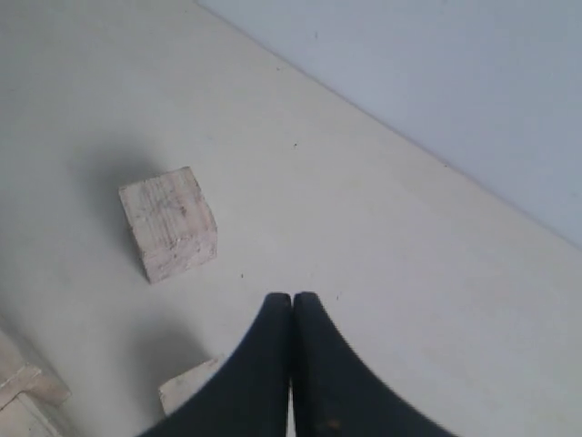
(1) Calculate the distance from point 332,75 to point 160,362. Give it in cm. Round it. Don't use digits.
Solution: Twenty-eight centimetres.
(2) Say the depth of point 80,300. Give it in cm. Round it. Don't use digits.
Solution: Twenty-nine centimetres.
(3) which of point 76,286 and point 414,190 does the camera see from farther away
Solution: Point 414,190.
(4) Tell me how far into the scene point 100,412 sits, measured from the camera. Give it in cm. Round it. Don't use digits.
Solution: Twenty-six centimetres.
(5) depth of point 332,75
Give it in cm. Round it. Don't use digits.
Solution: Forty-two centimetres.
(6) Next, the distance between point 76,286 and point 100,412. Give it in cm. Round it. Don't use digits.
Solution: Eight centimetres.
